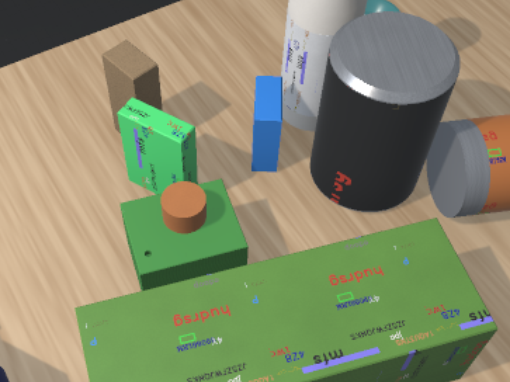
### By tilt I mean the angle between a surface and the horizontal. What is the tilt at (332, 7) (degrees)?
approximately 69°

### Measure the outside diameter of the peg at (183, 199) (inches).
approximately 1.0 in

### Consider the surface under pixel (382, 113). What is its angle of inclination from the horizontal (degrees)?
approximately 90°

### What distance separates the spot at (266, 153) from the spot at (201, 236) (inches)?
approximately 3.8 in

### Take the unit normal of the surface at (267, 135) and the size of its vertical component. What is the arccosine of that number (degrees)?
approximately 90°

